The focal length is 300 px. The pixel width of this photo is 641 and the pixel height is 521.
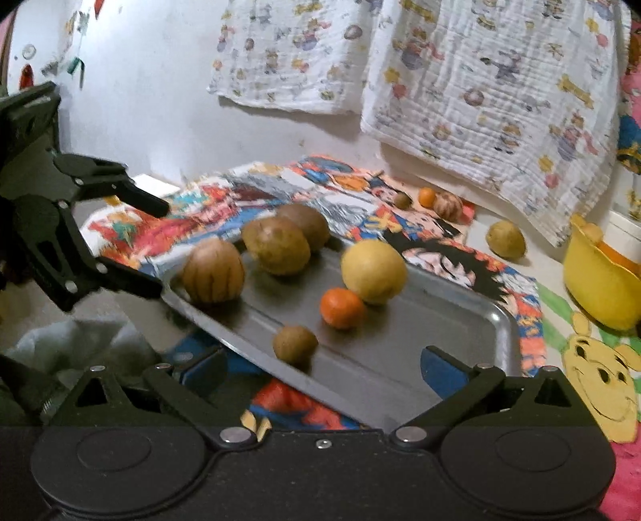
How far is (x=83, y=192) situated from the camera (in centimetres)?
17.4

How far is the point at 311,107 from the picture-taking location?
1.861 ft

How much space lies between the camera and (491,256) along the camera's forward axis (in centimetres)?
40.8

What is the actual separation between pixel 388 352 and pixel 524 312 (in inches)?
7.45

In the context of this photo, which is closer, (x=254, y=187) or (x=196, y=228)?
(x=196, y=228)

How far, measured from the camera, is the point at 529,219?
427mm

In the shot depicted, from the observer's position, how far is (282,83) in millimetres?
598

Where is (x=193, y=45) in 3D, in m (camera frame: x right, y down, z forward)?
(-0.427, -0.754, 0.691)

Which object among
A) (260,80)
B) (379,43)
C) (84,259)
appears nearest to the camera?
(84,259)

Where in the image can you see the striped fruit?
(213, 271)

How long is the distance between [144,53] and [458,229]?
1.371m

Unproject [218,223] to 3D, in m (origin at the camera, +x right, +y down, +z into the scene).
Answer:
(-0.134, -0.067, 0.358)

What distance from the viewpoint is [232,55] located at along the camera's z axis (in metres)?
0.622

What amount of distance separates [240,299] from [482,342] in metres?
0.223

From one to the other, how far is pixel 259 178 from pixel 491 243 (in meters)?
0.385

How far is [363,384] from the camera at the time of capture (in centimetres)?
19.7

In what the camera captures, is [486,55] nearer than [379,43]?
Yes

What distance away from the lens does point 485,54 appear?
1.129 feet
